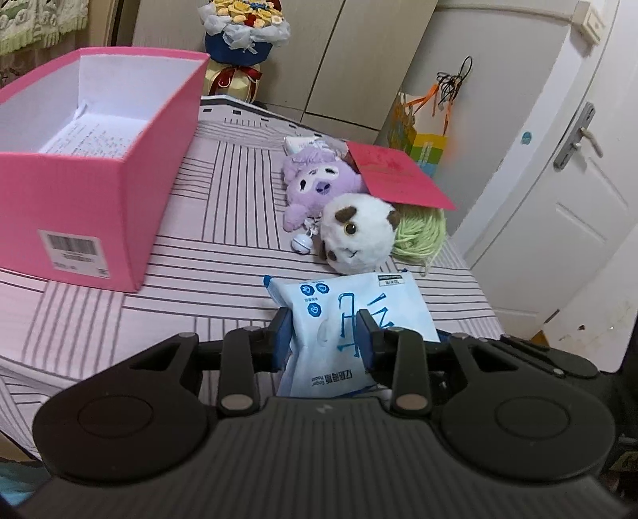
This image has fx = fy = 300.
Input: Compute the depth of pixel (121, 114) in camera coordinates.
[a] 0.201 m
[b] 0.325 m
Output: [b]
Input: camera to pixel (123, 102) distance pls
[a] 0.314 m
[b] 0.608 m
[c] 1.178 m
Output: [a]
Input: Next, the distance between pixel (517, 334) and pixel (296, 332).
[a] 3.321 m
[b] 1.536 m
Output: [b]
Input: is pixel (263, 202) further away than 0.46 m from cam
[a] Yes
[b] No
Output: [b]
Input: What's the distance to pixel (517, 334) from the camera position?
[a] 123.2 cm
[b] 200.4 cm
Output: [a]
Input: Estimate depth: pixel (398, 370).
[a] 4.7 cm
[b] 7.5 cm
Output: [b]
